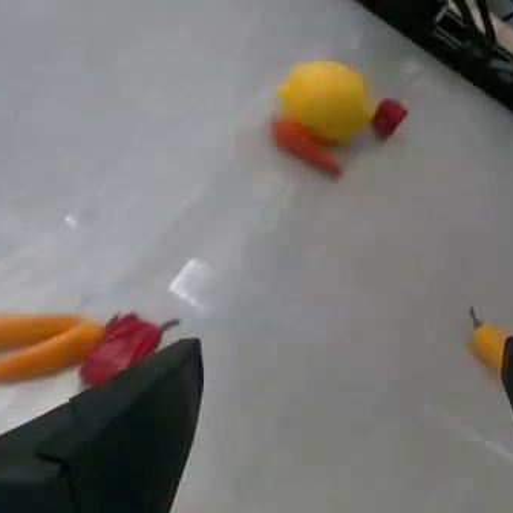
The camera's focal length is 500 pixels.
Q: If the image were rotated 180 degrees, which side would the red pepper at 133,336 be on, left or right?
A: right
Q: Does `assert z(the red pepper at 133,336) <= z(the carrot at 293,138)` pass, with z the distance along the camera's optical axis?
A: yes
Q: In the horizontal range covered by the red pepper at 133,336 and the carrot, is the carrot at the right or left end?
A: right
